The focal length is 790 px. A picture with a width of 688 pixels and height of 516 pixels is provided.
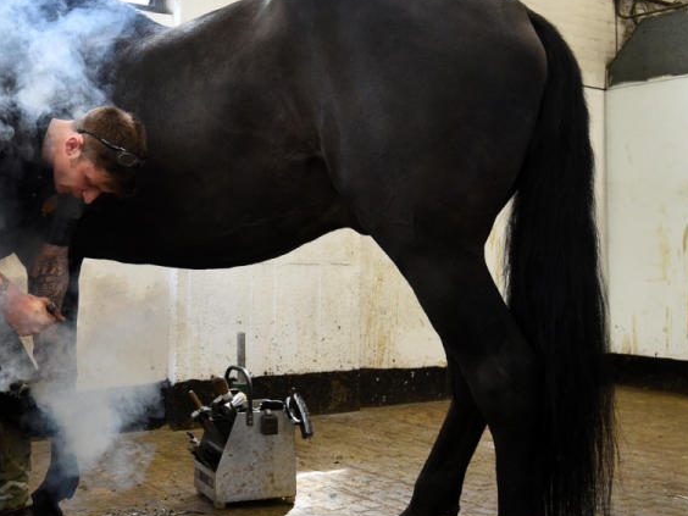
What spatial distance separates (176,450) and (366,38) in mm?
2730

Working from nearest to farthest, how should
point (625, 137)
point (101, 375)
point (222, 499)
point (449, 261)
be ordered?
1. point (449, 261)
2. point (222, 499)
3. point (101, 375)
4. point (625, 137)

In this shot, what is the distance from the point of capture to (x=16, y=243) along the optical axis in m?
2.20

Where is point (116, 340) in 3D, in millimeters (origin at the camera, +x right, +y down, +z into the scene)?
(-1269, 463, 4331)

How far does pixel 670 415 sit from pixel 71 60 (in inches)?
189

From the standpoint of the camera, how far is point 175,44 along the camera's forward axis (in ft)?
7.30

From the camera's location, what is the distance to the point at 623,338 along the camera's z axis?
7069 millimetres

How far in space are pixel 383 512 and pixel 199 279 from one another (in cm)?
198

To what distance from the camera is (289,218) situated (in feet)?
7.49

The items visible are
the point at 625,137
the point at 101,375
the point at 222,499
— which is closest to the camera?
the point at 222,499

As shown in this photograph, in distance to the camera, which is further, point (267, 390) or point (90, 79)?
point (267, 390)

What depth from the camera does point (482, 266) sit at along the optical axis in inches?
81.6

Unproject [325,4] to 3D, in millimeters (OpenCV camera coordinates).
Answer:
(-51, -681, 2092)

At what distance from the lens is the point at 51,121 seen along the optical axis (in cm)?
198

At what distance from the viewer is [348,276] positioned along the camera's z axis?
17.5ft

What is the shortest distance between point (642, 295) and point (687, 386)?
2.55ft

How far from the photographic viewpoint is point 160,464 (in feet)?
12.4

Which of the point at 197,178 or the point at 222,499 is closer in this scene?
the point at 197,178

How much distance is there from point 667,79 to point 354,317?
3446 millimetres

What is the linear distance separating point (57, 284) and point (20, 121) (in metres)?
0.52

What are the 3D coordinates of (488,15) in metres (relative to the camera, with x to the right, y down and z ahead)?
(0.38, -0.65, 2.13)

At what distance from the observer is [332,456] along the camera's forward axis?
4.07 metres

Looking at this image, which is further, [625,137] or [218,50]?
[625,137]
